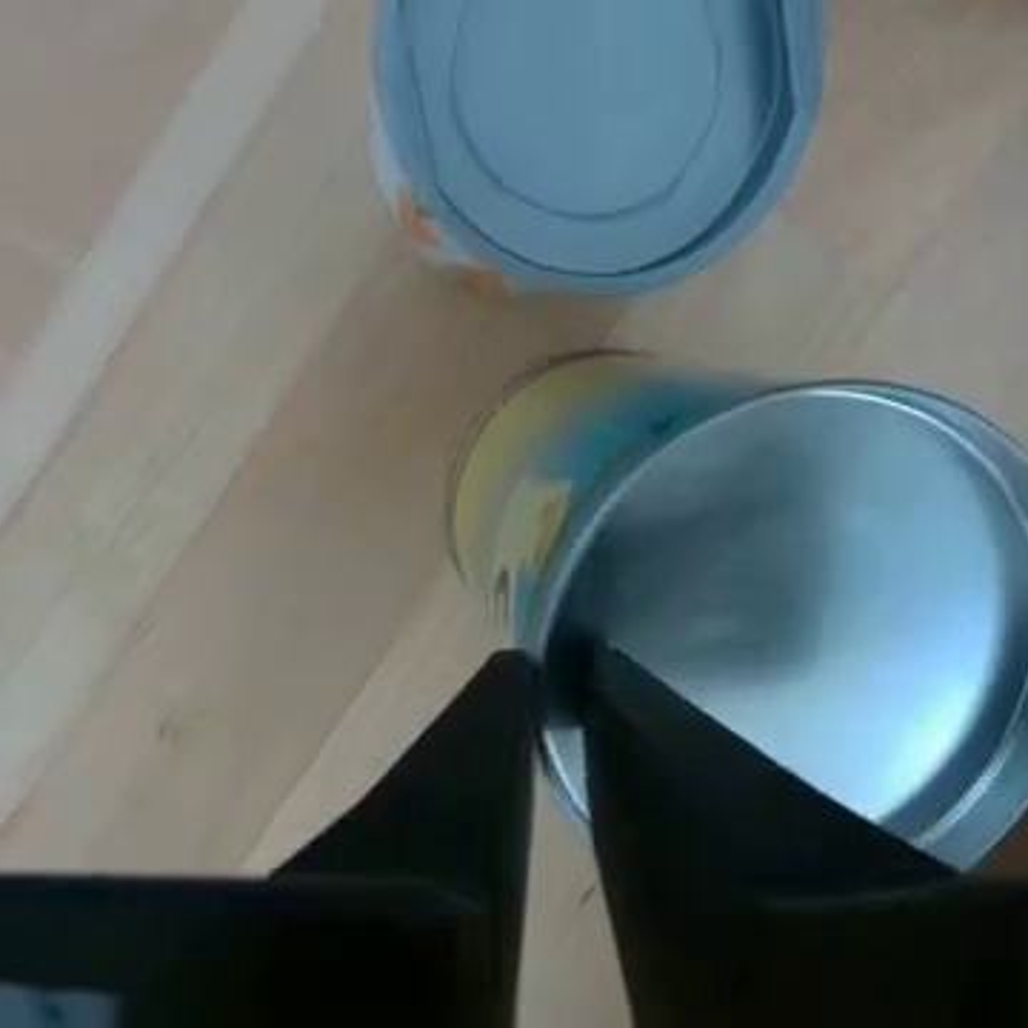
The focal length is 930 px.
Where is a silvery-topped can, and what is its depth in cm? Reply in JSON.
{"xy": [592, 124], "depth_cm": 13.8}
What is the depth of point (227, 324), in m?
0.18
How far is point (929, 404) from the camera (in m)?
0.10
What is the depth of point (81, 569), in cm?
19.1
